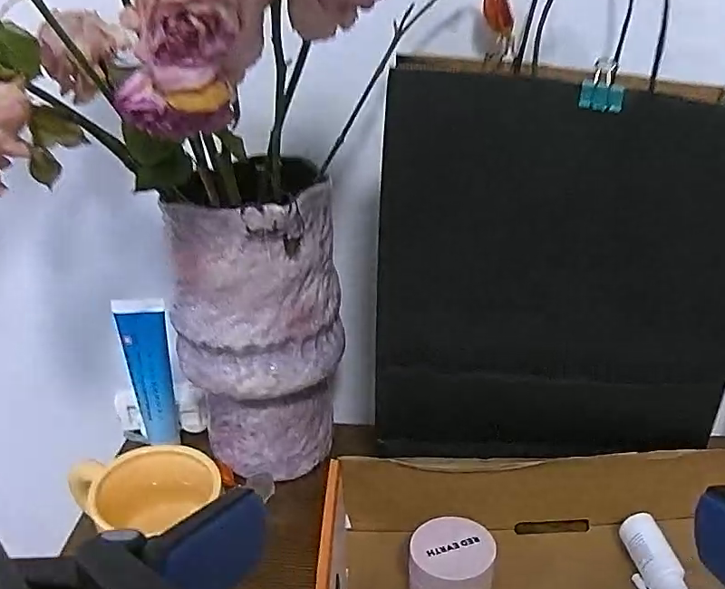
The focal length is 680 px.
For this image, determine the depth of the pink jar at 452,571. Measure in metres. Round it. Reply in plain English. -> Along the camera's viewing axis, the pink jar at 452,571 is 0.39 m out.
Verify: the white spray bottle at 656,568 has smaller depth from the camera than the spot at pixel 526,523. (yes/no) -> yes
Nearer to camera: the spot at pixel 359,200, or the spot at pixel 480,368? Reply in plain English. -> Of the spot at pixel 359,200 and the spot at pixel 480,368, the shallower in depth is the spot at pixel 480,368.
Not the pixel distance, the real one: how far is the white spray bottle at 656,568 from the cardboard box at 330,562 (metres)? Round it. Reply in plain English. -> The vector from the white spray bottle at 656,568 to the cardboard box at 330,562 has a length of 0.23 m.
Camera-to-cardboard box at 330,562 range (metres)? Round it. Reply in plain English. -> The cardboard box at 330,562 lies at roughly 0.38 m from the camera.
